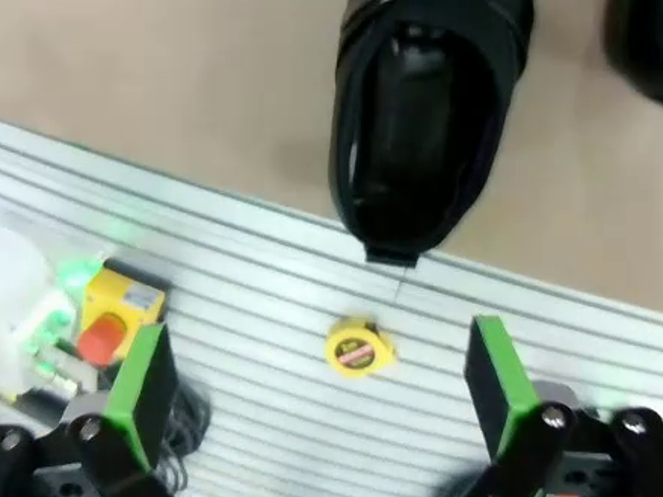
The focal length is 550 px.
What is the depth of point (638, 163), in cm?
29.1
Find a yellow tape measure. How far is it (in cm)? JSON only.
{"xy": [358, 346], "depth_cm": 51.2}
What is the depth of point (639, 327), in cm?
47.1
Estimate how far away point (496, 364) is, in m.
0.11
